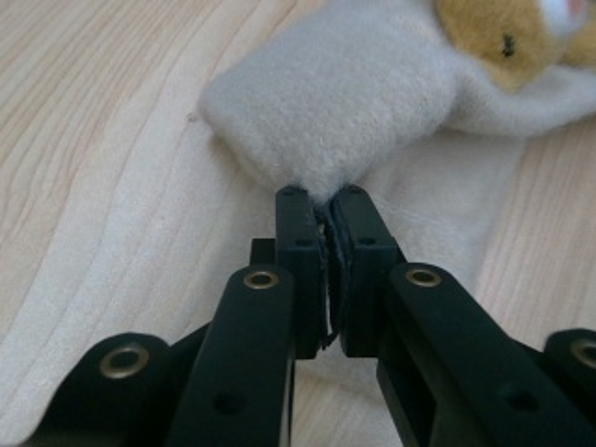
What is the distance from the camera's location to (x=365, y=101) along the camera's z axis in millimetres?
129

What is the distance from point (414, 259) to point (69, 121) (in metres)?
0.13

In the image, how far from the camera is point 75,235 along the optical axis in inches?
5.30

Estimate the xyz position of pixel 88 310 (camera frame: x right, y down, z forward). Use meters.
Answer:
(-0.067, 0.027, 0.127)

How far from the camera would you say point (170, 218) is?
0.454 ft

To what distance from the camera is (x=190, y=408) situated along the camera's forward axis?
0.165 ft

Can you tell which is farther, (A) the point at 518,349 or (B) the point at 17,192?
(B) the point at 17,192

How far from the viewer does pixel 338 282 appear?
0.09 m

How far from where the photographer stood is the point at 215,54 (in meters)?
0.16

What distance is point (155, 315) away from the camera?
12.7 centimetres

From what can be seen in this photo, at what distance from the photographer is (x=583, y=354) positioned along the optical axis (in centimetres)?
6.1

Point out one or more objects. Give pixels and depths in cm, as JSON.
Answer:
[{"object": "cream cuff", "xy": [343, 103], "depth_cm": 13.0}]

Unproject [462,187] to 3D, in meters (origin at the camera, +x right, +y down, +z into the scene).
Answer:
(0.060, -0.013, 0.147)

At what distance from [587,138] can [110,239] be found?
18.2cm

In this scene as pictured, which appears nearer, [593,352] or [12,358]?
[593,352]

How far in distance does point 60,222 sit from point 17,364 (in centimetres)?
4.6

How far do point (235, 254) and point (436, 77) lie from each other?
0.09 m

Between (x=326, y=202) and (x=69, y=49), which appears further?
(x=69, y=49)
